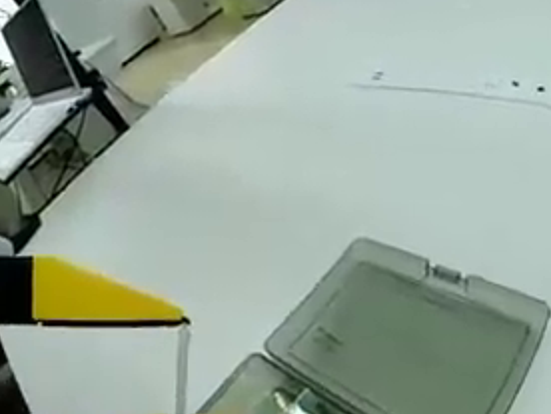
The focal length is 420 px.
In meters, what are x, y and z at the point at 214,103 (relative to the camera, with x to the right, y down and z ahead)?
(-0.103, -0.185, 0.732)

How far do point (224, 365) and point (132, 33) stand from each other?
476.9cm

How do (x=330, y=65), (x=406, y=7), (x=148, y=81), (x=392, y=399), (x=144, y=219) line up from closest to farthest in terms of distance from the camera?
(x=392, y=399) < (x=144, y=219) < (x=330, y=65) < (x=406, y=7) < (x=148, y=81)

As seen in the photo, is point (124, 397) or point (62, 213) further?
point (62, 213)

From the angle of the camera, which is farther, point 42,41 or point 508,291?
point 42,41

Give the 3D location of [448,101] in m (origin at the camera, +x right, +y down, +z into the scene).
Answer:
(0.210, -0.123, 0.461)

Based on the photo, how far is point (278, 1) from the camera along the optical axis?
3843 mm

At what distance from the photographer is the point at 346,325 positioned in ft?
0.95

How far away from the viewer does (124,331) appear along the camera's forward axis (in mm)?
398

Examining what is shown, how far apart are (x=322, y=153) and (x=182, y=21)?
4.42 metres

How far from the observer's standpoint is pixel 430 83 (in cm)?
50.2

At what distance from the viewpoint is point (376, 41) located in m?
0.65

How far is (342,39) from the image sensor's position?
0.71 meters

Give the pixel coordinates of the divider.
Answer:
(178, 403)

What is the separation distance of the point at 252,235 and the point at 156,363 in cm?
16.0

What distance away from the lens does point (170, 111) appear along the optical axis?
79.4cm

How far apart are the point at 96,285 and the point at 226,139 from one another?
1.679 feet

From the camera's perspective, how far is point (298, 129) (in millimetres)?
548
